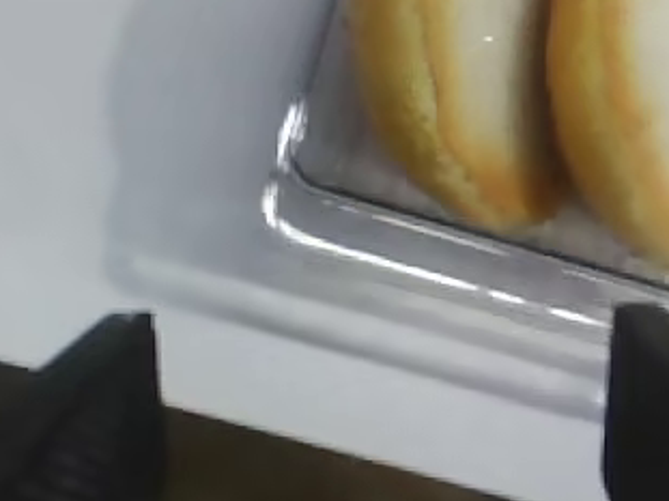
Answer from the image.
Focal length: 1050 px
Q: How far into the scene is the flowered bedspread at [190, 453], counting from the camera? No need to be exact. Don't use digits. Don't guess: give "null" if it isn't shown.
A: null
